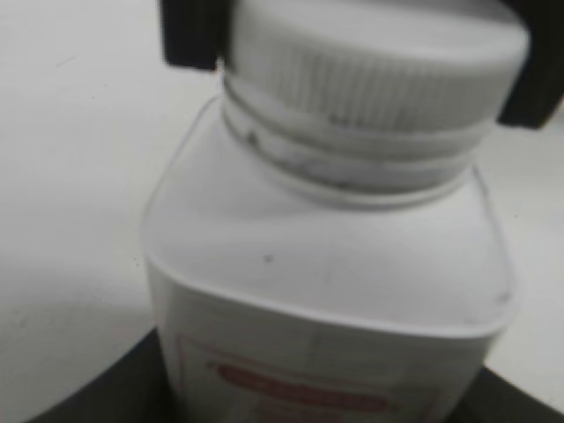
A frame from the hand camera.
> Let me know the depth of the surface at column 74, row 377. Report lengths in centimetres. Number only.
14.4
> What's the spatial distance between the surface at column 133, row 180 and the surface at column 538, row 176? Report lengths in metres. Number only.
0.238
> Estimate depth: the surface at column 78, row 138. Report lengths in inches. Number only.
10.0
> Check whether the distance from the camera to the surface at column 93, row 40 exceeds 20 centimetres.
yes
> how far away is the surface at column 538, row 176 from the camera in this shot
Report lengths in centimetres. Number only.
26.7
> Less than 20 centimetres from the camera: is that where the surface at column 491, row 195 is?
no
